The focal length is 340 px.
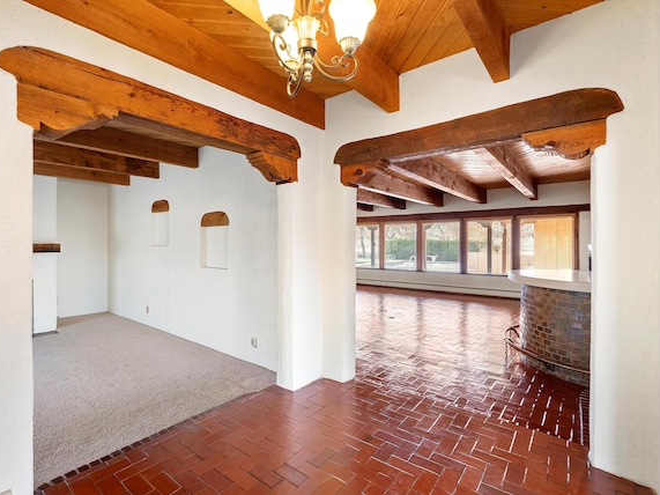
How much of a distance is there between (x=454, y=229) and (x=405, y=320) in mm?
4445

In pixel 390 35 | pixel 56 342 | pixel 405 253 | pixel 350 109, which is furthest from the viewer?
pixel 405 253

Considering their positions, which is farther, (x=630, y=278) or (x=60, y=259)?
(x=60, y=259)

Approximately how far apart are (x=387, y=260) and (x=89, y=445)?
365 inches

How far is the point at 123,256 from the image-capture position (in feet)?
20.5

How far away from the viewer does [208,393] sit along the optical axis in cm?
317

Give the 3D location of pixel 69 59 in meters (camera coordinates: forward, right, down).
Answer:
(1.75, -1.40, -1.01)

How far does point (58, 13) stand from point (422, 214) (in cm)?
912

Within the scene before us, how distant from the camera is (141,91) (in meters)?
2.04

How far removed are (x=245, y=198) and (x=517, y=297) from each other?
7.26m

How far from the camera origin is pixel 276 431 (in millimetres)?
2512

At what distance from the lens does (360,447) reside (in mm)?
2342

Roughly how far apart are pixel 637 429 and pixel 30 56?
3894mm

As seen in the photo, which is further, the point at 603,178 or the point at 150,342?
the point at 150,342

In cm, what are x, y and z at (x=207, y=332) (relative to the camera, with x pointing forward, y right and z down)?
(457, -170, 117)

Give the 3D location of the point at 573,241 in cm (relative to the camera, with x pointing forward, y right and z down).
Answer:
(779, 545, -14)

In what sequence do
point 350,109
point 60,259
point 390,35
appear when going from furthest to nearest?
point 60,259, point 350,109, point 390,35

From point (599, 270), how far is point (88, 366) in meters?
4.96

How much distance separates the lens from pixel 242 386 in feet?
10.9

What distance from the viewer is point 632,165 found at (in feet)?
6.75

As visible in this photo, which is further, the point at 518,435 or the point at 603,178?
the point at 518,435

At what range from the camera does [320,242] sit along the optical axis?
350 centimetres

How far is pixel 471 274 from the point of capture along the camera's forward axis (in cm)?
917
